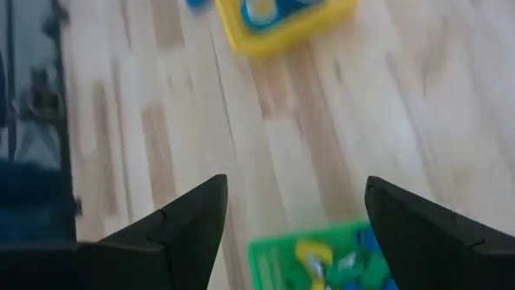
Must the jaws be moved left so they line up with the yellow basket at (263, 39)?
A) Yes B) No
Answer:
A
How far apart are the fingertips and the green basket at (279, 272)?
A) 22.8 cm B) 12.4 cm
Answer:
A
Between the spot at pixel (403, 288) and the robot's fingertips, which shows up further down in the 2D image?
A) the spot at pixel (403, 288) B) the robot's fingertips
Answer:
A
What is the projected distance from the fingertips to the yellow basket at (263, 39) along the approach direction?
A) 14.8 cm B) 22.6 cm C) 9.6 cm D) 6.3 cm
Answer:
B
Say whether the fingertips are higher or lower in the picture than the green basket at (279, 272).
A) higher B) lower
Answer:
A
